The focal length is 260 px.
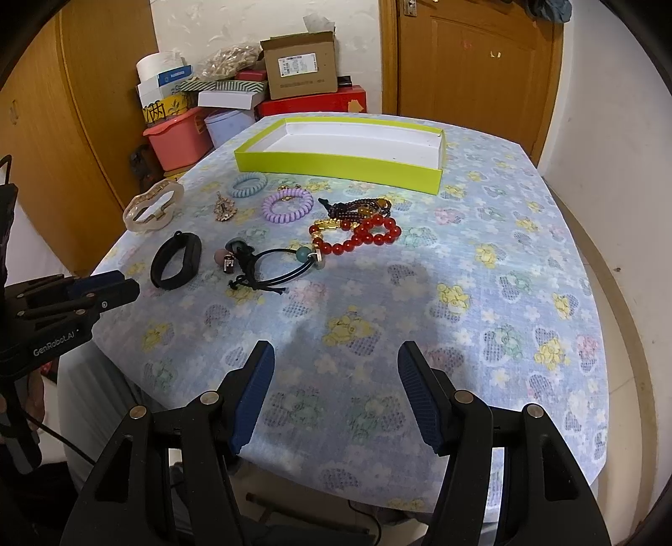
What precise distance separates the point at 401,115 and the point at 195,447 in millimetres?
1185

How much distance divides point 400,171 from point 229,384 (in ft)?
0.856

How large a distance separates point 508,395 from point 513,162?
1.274 ft

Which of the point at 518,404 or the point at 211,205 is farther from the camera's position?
the point at 211,205

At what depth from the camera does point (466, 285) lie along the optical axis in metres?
0.188

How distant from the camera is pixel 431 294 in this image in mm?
187

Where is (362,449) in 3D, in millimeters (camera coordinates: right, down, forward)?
(16, 95, 124)

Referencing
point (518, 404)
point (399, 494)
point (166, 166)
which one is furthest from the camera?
point (166, 166)

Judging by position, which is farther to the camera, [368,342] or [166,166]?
[166,166]

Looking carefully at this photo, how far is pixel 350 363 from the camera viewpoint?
0.521ft

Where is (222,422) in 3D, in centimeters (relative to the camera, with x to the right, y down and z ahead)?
(-3.4, 4.3, 6.5)

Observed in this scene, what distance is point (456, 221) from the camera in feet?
0.769

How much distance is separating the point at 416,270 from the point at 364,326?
0.216 feet

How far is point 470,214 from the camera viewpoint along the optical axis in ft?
0.793

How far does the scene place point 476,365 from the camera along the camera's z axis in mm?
148

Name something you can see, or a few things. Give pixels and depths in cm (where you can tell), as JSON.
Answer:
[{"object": "red bead bracelet", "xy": [361, 237]}, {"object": "table", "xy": [483, 269], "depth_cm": 19.6}]

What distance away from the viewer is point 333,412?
140 millimetres

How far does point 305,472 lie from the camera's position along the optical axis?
116 millimetres
